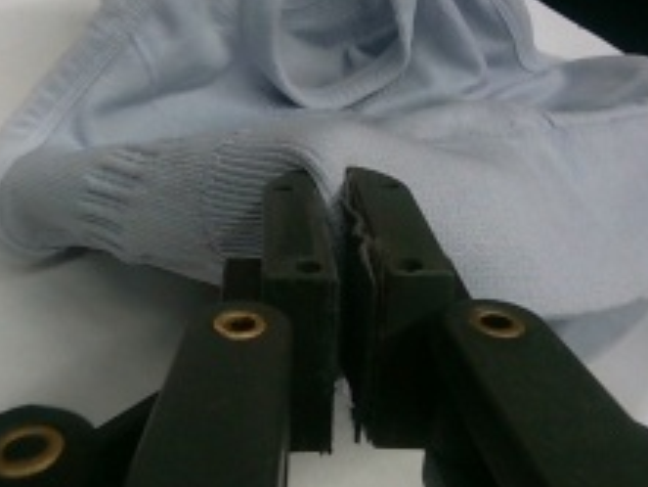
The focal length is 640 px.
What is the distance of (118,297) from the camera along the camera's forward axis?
0.206 metres

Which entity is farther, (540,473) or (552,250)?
(552,250)

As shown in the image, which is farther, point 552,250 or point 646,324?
point 646,324

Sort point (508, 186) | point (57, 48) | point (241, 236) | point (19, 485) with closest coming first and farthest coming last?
point (19, 485) < point (241, 236) < point (508, 186) < point (57, 48)

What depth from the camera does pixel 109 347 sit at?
0.640ft

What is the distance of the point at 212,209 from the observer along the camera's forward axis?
14.5 centimetres

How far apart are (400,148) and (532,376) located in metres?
0.081

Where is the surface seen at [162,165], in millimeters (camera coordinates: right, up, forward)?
(-40, 19, 153)

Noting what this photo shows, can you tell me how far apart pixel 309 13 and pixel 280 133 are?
134 mm

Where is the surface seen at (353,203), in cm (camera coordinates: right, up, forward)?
(0.5, 0.7, 10.8)

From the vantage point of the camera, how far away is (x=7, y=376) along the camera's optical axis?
7.06 inches

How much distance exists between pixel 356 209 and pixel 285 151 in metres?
0.027

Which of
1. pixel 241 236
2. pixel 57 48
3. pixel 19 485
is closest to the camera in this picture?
pixel 19 485

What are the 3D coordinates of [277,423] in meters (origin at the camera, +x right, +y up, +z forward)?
(-0.005, -0.017, 0.060)

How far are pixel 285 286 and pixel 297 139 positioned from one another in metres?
0.051

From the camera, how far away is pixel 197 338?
2.79 inches

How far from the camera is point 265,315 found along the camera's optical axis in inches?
2.98

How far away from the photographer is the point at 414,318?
8.3 cm

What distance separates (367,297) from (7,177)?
0.463ft

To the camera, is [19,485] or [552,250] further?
[552,250]

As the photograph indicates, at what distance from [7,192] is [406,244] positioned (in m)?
0.142

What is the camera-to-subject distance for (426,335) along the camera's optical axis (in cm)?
8.3

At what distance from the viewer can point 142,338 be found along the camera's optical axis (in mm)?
200
